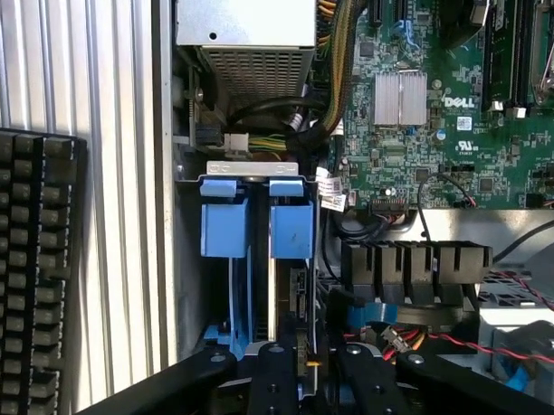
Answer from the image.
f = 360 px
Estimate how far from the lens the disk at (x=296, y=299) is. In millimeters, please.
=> 185
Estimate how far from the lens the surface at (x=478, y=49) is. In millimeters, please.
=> 305
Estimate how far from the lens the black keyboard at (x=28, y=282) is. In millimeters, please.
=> 312
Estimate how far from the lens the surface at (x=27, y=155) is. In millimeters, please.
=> 297
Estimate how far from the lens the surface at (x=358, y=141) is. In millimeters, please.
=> 311
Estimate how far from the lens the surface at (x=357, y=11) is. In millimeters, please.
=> 225
